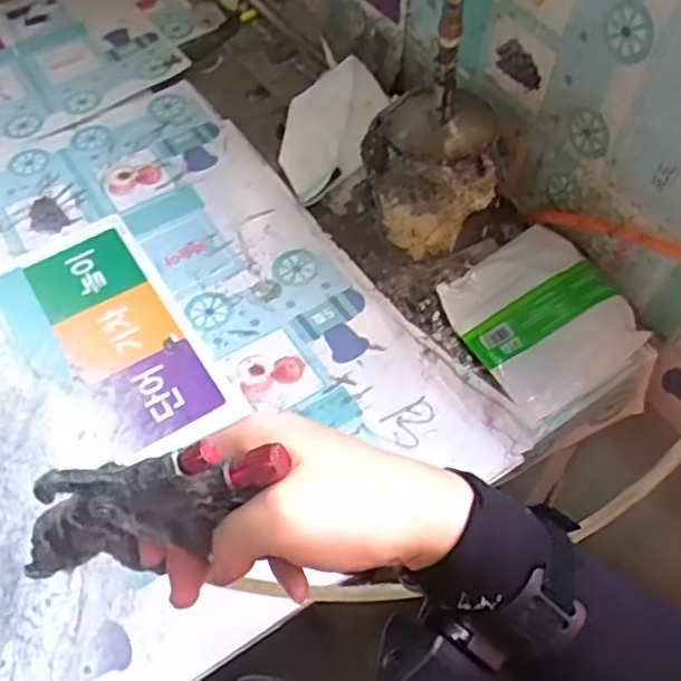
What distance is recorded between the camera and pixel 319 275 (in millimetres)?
600

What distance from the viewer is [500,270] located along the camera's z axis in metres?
0.57

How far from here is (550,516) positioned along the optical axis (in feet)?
1.07

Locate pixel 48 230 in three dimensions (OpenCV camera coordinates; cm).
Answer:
(-26.5, -10.0, 63.4)

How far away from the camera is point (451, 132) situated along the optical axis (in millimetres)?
514

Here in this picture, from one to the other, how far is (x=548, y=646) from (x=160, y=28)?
0.77 m

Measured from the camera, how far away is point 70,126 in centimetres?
72.0

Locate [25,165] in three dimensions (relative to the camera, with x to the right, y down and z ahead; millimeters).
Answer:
(-310, -172, 686)

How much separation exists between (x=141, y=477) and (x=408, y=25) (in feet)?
1.73

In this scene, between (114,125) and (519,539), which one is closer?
(519,539)

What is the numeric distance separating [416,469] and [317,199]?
1.230 ft

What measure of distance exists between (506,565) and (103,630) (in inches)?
10.69

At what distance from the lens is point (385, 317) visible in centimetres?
56.9

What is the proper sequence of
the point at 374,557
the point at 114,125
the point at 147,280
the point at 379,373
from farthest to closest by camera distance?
the point at 114,125, the point at 147,280, the point at 379,373, the point at 374,557

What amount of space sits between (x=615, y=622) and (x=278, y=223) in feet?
1.43

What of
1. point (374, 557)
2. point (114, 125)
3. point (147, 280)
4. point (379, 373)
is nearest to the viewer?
point (374, 557)

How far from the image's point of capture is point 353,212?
636mm

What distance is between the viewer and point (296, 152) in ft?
2.17

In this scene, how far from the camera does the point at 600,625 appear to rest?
0.31m

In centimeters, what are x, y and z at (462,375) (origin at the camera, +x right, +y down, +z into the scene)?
(9.4, 2.7, 53.9)

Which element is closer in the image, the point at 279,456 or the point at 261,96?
the point at 279,456

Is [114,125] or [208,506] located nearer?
[208,506]

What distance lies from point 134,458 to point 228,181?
11.39 inches
